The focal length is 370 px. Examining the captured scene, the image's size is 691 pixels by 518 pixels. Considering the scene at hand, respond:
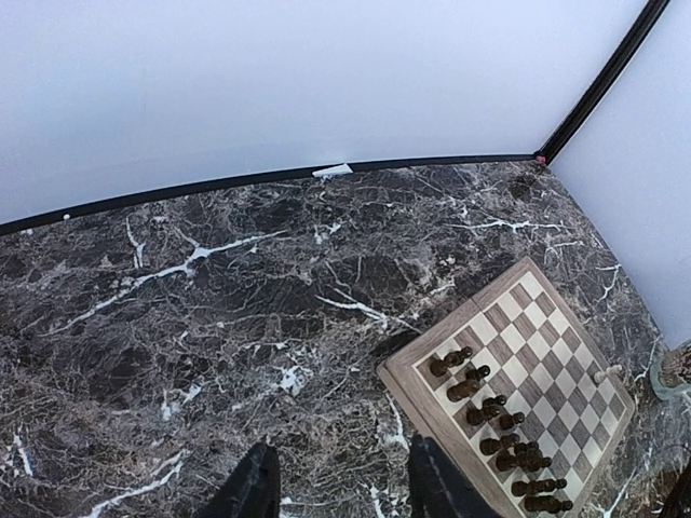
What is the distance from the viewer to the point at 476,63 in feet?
1.53

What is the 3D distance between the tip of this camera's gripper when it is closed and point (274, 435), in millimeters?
233

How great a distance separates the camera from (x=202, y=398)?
0.971 feet

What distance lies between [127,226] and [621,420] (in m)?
0.67

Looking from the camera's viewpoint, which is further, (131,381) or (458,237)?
(458,237)

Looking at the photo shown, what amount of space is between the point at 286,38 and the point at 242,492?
15.27 inches

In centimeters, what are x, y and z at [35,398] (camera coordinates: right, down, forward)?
(-27.2, 12.5, 24.1)

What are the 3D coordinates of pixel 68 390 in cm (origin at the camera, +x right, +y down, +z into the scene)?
(-24.0, 11.6, 25.8)

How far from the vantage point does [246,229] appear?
0.41 metres

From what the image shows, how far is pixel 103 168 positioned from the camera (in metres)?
0.36

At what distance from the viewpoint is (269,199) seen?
44.3 cm

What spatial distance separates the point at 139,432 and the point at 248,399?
0.338 feet

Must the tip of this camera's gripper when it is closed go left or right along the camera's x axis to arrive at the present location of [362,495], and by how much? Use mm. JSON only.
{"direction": "right", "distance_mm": 21}

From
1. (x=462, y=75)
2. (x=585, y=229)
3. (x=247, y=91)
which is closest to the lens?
(x=247, y=91)

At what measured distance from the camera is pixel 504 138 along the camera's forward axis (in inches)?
26.53

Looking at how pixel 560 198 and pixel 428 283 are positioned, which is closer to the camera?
pixel 428 283

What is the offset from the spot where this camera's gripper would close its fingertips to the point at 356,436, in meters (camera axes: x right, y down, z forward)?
(0.017, 0.108, 0.223)

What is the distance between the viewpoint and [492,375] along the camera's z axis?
36.0cm

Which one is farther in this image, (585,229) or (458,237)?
(585,229)

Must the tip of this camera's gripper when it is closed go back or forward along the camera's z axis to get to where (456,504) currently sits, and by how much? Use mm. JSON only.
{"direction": "back", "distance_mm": 32}

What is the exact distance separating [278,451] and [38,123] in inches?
15.41

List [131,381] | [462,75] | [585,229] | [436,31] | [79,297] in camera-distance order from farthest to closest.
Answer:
1. [585,229]
2. [462,75]
3. [436,31]
4. [79,297]
5. [131,381]

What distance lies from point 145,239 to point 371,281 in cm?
25.7

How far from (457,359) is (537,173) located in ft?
1.82

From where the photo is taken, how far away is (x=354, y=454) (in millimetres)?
304

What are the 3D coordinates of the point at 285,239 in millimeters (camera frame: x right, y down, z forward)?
(-57, -24, 417)

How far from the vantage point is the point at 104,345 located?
0.958 feet
